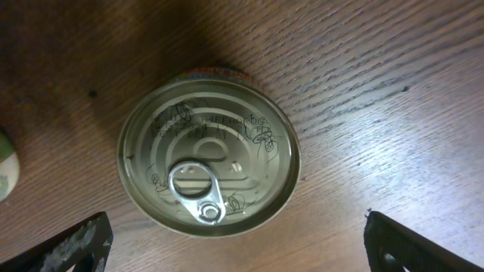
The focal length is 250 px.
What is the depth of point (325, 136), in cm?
13.5
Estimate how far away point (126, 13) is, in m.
0.106
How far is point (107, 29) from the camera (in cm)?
10.9
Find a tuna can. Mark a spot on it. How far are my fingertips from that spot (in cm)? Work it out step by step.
Where the fingertips would meet: at (239, 225), depth ~ 9.5 cm
Tuna can: at (209, 156), depth ~ 10.3 cm
Ahead = object depth - fingertip depth = 10.3 - 9.5 = 0.8 cm
Right of the fingertips ~ -1.3 cm
Down from the fingertips ~ -2.6 cm
Distance = sqrt(ahead**2 + right**2 + down**2) = sqrt(0.8**2 + (-1.3)**2 + (-2.6)**2) = 3.0 cm
